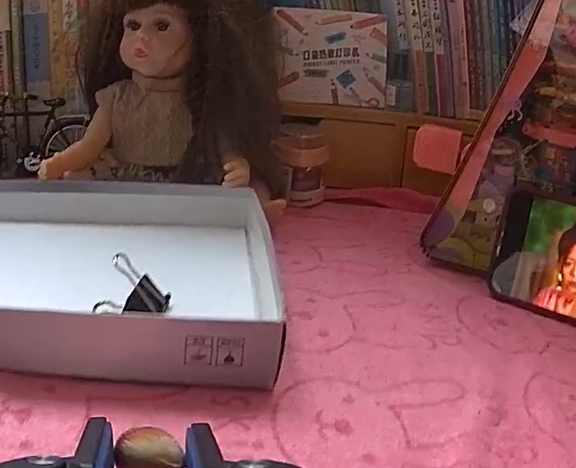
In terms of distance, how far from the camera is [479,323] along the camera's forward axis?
0.37 m

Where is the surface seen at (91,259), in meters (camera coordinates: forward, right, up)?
(0.394, -0.135, -0.016)

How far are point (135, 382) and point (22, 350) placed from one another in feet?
0.18

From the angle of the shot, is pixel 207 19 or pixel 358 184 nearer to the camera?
pixel 207 19

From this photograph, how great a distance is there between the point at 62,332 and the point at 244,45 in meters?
0.31

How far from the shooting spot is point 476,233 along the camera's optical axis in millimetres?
441

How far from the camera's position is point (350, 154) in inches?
23.88

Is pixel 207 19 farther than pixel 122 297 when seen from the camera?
Yes

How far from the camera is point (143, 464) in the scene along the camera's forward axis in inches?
5.27

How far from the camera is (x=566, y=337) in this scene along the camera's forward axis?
0.36 meters

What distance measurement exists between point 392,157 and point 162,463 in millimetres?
515

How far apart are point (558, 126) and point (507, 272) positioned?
0.377ft

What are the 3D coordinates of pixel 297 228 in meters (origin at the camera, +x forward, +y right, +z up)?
(0.505, 0.008, 0.005)

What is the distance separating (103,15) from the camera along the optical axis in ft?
1.62

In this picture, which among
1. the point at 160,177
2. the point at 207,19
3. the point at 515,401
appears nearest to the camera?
the point at 515,401

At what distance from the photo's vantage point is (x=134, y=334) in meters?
0.25

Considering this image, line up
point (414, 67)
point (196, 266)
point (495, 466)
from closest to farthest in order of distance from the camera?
1. point (495, 466)
2. point (196, 266)
3. point (414, 67)

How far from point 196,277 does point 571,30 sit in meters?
0.32

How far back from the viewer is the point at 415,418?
264 millimetres

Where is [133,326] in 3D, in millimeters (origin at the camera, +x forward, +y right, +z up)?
(252, -67, -40)

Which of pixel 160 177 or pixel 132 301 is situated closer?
pixel 132 301

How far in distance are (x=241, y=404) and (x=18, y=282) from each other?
17.7 cm

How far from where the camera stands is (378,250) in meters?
0.48
